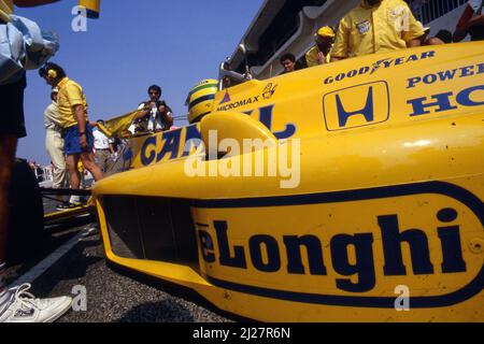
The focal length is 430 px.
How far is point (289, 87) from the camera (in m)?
2.17
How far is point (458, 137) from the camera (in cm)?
145.3
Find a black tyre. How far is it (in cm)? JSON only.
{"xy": [25, 215], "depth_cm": 254.0}
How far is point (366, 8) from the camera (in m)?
2.95
